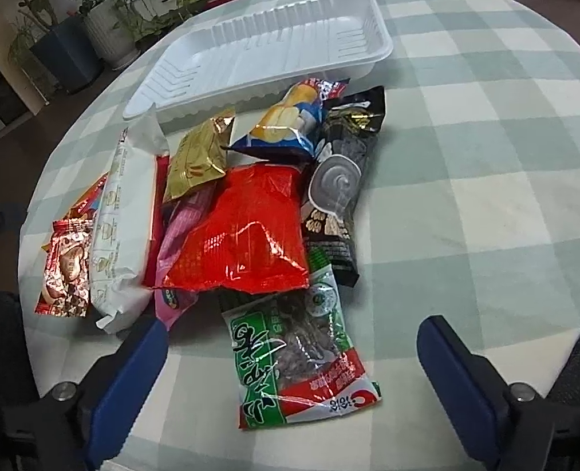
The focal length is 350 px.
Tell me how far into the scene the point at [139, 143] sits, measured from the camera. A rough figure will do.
23 centimeters.
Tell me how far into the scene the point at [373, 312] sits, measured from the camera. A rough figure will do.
17 centimeters.
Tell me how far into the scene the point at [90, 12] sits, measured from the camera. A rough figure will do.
163 centimeters.
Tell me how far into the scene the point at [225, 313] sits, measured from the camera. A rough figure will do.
18 centimeters.
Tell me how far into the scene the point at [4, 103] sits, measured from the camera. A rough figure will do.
223 centimeters.
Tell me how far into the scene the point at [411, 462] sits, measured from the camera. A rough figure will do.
12 centimeters.
